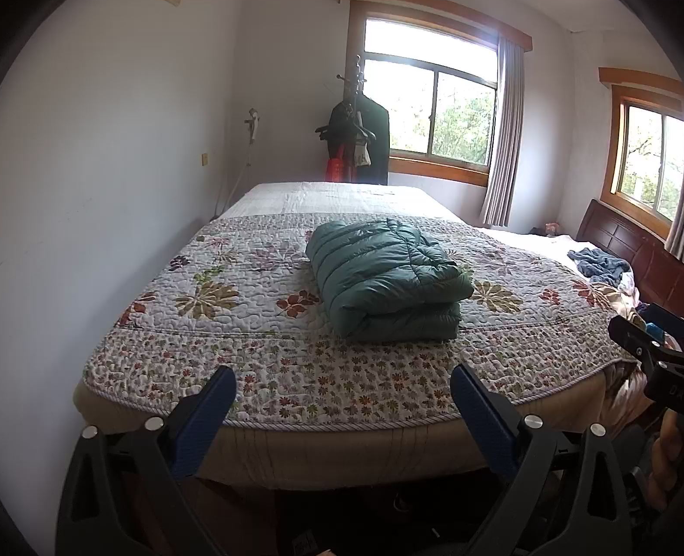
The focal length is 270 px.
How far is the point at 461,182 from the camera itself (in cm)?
227.4

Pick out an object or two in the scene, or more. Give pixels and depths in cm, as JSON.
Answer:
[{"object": "quilt", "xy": [239, 298], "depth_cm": 45.3}, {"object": "green jacket", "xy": [386, 280], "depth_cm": 31.6}]

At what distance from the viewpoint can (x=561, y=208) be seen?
230.8cm

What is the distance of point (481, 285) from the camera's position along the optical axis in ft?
1.70

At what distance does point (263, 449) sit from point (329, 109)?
228.0 cm

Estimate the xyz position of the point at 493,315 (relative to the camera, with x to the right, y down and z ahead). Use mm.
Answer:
(274, 65, 424)

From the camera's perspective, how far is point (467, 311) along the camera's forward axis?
17.01 inches

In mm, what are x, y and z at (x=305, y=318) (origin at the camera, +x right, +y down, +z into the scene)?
(-57, 63, 413)

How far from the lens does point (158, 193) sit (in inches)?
43.87

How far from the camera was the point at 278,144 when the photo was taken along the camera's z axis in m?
1.98

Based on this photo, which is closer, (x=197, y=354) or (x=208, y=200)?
(x=197, y=354)

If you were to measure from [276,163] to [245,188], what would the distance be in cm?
33.5

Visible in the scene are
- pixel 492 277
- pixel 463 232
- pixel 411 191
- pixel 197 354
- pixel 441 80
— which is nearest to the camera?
pixel 197 354

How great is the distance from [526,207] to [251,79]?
2.95m

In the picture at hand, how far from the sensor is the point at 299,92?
1.79m

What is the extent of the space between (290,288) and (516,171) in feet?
8.52

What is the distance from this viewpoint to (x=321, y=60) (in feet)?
5.46

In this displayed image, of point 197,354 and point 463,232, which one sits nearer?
point 197,354
